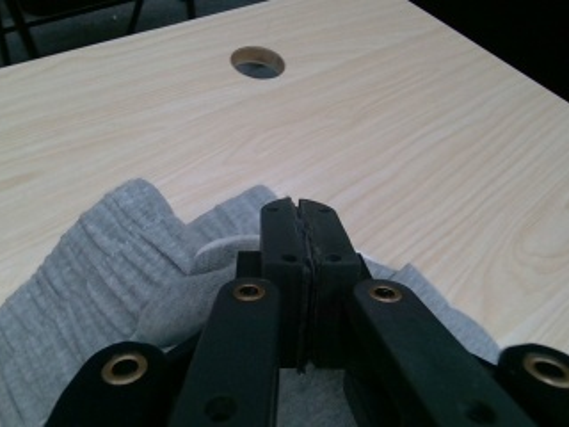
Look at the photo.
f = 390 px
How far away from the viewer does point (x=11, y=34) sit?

Its depth is about 115.7 centimetres.

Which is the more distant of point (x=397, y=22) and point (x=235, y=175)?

Point (x=397, y=22) is the farther one.

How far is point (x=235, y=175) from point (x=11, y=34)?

About 132.2 centimetres, straight-line.

